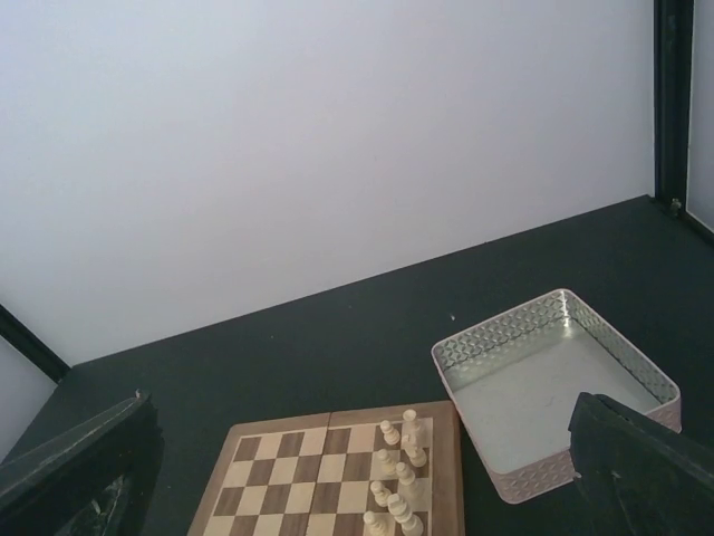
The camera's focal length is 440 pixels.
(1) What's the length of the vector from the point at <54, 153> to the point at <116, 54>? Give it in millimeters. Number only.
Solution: 202
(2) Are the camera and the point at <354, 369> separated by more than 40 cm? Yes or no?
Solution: Yes.
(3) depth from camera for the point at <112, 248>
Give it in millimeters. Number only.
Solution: 769
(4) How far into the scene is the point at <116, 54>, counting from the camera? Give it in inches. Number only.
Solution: 23.1
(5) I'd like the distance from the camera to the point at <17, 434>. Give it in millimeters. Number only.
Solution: 838
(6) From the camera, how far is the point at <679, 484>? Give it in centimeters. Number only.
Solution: 6.3
